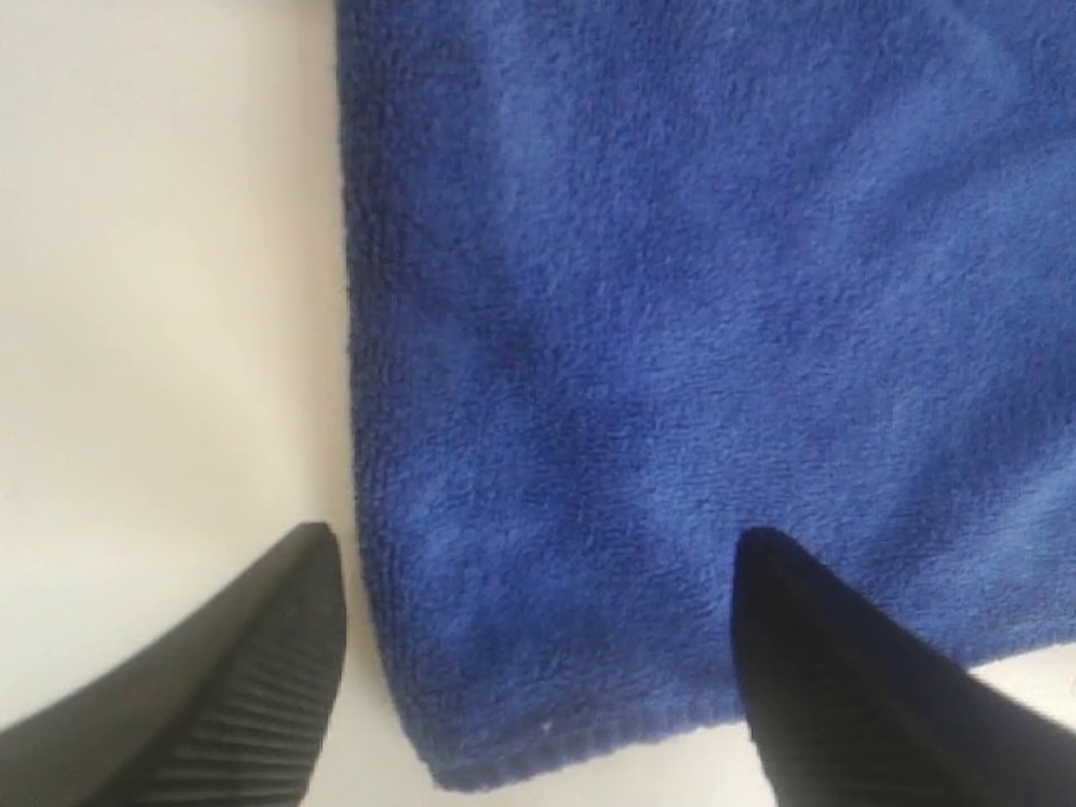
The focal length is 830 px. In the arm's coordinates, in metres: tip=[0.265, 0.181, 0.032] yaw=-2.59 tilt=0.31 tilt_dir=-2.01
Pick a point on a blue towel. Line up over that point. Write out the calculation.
Blue towel: pixel (712, 268)
Going straight down, the gripper lands at: (511, 544)
Gap right in the picture ≈ 0.034 m
Gap up in the picture ≈ 0.046 m
Picture right, in the arm's axes = (cos(yaw), sin(yaw)) = (cos(-2.59), sin(-2.59)) = (-0.852, -0.524)
Picture up, in the arm's axes = (-sin(yaw), cos(yaw)) = (0.524, -0.852)
Move = gap right × picture right + gap up × picture up = 0.034 × (-0.852, -0.524) + 0.046 × (0.524, -0.852) = (-0.005, -0.057) m
Target = tip + move = (0.265, 0.181) + (-0.005, -0.057) = (0.260, 0.124) m
Distance to move = √((-0.005)² + (-0.057)²) = 0.057 m
Lined up before the move (within 0.02 m)? 0.057 ≥ 0.02, so no
